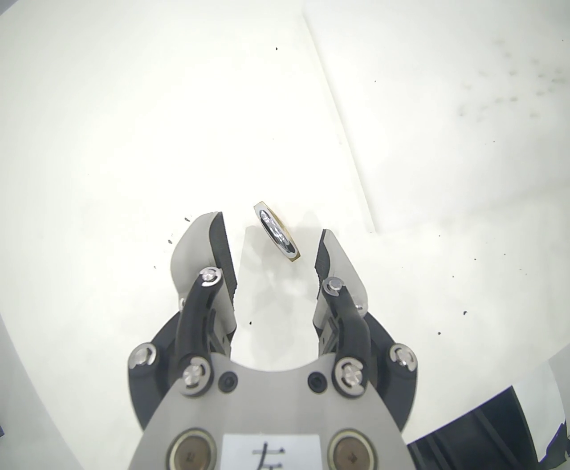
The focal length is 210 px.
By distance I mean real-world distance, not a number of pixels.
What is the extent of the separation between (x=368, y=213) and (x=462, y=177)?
0.08 m

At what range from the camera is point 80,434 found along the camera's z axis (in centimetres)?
18.9

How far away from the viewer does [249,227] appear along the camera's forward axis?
0.18 meters

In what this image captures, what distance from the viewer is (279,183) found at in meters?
0.17

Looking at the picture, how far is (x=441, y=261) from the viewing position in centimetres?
16.7

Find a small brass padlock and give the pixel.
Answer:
(276, 231)

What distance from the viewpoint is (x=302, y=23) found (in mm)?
171

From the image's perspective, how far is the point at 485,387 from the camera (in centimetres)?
16.7

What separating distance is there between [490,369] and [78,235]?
38.5cm

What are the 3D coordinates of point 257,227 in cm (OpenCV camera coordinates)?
(-1.6, -0.7, 17.5)

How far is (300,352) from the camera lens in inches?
6.88

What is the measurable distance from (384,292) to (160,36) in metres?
0.30

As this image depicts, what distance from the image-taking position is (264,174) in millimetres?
174

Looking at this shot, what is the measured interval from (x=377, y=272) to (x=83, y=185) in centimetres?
26.9

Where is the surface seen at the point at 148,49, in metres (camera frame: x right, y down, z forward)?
(-0.117, -0.169, 0.179)
